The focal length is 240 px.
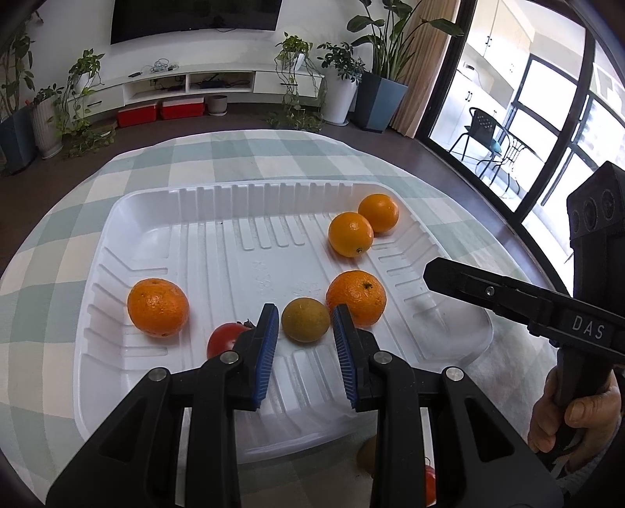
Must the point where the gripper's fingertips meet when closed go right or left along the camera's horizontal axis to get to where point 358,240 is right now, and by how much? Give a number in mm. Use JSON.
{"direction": "right", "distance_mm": 39}

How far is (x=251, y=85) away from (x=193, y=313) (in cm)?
178.8

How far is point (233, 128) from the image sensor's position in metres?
1.36

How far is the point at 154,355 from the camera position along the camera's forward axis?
10.9cm

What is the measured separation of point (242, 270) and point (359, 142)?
1735 millimetres

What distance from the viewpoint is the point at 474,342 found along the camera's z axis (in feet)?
0.44

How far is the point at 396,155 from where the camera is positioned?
163.5cm

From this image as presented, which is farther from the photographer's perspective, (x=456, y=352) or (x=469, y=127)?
(x=469, y=127)

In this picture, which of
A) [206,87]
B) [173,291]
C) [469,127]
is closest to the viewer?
[173,291]

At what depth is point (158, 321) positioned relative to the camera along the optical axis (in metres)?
0.10

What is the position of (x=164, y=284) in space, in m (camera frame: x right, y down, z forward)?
(-0.076, 0.018, 0.113)

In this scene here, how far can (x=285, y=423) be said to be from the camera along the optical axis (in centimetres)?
10.2

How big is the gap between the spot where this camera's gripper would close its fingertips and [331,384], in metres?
0.04

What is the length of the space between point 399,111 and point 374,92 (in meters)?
0.51

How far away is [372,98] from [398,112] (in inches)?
19.67

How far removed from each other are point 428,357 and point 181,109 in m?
1.89

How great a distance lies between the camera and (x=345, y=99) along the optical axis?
1.58 m

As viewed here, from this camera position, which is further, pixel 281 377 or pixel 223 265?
pixel 223 265

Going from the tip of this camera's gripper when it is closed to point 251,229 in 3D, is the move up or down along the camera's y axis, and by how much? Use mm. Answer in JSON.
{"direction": "up", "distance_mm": 52}

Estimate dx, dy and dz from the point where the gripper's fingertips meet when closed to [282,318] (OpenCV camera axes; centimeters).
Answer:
(-1.3, 0.4, 0.3)

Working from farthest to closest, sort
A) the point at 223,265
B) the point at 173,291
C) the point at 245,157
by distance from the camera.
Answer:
the point at 245,157
the point at 223,265
the point at 173,291

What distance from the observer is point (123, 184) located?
200mm

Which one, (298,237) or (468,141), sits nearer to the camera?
(298,237)

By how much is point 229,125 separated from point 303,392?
163.9 cm

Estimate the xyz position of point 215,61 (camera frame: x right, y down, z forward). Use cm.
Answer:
(-65.5, -138.4, 127.5)

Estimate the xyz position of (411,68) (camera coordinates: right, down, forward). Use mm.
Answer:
(956, -1645, 1560)

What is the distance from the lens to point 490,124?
1508 millimetres
